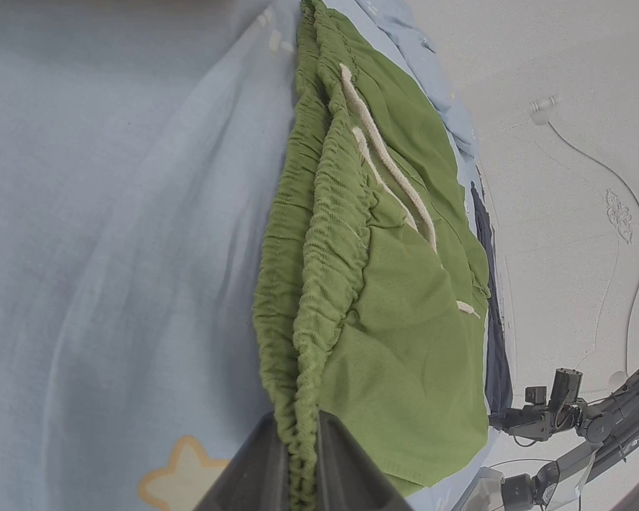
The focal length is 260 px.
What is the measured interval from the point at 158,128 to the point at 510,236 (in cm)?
121.5

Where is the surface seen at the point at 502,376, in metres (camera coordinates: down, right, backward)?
(0.285, 0.457, -0.517)

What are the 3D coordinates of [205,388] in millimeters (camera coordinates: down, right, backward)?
(43, -37, -71)

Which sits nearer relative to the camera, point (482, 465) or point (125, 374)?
point (125, 374)

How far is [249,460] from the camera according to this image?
0.055 metres

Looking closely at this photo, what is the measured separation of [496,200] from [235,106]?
1263mm

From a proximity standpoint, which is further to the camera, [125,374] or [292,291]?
[292,291]

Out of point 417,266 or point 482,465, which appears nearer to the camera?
point 417,266

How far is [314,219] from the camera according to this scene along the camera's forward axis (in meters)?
0.100

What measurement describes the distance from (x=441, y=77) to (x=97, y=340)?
0.923 m

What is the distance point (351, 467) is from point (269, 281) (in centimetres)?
6.7

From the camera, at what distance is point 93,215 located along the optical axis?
5.8 cm

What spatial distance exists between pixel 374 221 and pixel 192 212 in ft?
0.256

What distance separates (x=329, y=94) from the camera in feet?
0.458

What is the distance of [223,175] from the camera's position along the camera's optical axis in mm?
96

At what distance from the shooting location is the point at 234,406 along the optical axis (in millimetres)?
77

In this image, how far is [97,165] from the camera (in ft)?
0.199

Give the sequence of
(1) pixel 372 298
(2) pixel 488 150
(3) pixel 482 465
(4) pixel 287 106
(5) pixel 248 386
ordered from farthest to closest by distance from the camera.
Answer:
1. (2) pixel 488 150
2. (3) pixel 482 465
3. (4) pixel 287 106
4. (1) pixel 372 298
5. (5) pixel 248 386

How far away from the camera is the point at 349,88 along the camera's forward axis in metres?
0.145

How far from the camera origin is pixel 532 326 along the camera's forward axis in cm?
76.2

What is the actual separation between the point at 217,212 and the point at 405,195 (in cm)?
12.6

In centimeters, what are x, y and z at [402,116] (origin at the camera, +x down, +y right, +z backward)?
(-11.1, 6.7, -19.0)

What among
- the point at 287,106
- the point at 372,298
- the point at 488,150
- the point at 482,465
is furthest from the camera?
the point at 488,150
